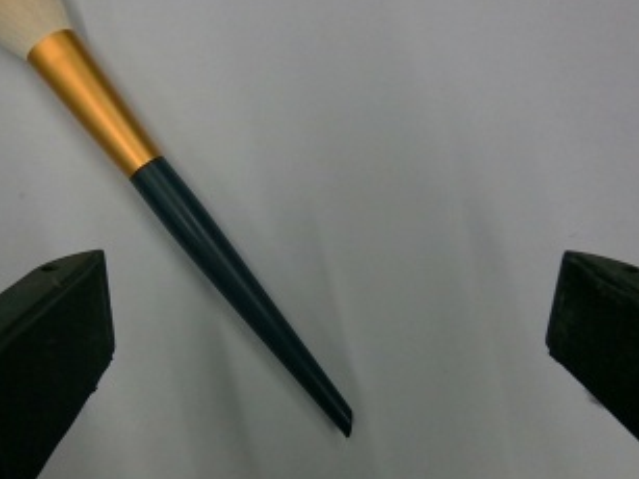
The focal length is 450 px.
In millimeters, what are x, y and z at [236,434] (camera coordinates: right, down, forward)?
(-26, 62, 141)

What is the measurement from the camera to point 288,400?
14.6 centimetres

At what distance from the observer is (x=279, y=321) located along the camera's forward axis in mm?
135

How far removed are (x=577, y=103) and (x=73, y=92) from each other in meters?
0.18

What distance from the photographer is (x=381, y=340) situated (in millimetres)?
156

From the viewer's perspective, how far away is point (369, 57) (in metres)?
0.16

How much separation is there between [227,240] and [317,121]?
5.2cm

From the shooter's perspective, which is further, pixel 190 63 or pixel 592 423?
pixel 592 423

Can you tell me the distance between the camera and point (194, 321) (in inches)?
5.52

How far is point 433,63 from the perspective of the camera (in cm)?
16.7

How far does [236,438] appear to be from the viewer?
14.1 centimetres

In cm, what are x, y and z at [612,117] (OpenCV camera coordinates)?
(11.6, -4.8, 18.5)

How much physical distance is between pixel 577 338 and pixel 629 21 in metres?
0.17

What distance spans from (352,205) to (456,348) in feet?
0.21

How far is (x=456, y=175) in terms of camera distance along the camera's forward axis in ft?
0.55

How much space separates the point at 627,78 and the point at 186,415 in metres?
0.21

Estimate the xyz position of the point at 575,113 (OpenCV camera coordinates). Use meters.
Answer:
(0.099, -0.049, 0.181)

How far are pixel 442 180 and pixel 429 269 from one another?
32mm

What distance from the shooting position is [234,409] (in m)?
0.14

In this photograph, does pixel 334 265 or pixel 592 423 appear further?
pixel 592 423

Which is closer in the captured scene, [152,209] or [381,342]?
[152,209]
